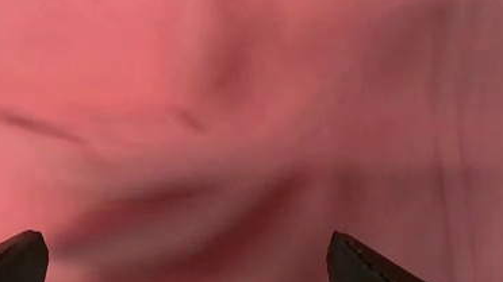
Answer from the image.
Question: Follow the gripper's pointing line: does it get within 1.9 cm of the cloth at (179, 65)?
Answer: no

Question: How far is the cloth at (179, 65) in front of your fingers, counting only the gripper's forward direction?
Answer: roughly 42 mm

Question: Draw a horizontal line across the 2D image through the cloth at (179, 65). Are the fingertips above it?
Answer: no

